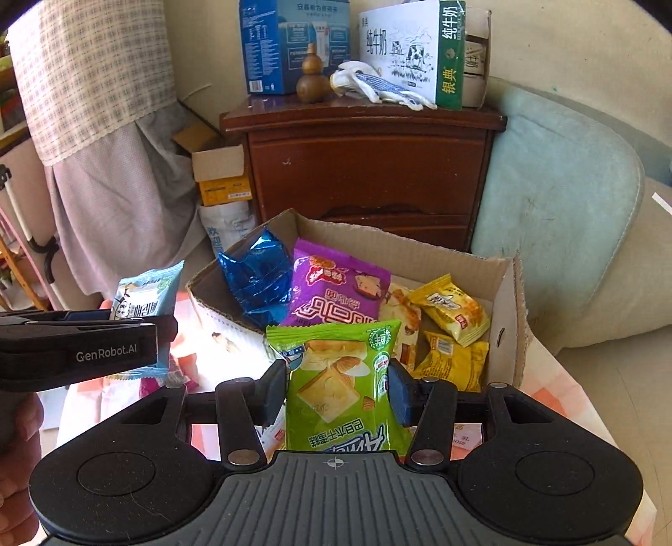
**Are the camera and the point at (427, 158) separated by more than 30 cm?**
yes

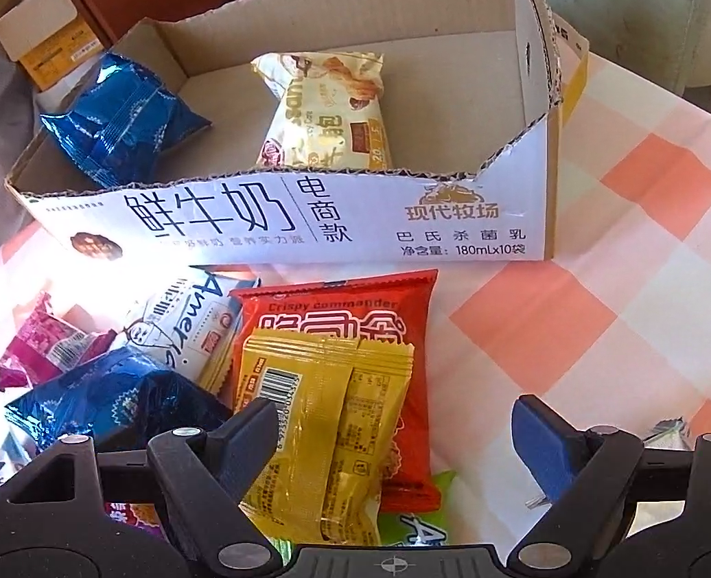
**Are the camera and the point at (661, 431) separated by more than 10 cm?**
yes

